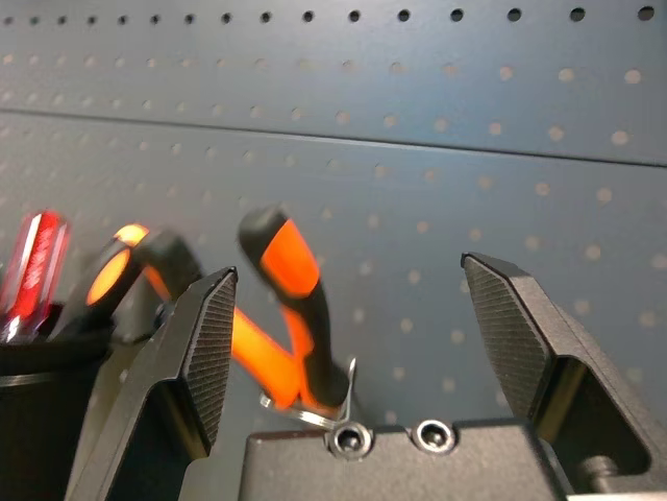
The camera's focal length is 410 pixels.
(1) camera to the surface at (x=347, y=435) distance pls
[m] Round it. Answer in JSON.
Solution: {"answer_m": 0.07}
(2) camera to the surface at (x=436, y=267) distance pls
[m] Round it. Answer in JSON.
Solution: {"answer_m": 0.21}
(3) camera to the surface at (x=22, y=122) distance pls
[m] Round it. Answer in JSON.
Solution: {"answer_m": 0.29}
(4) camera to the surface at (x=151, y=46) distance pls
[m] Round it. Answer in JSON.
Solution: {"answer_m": 0.26}
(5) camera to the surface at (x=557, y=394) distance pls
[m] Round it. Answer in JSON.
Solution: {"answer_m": 0.08}
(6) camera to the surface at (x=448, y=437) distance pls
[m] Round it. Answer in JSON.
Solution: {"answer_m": 0.06}
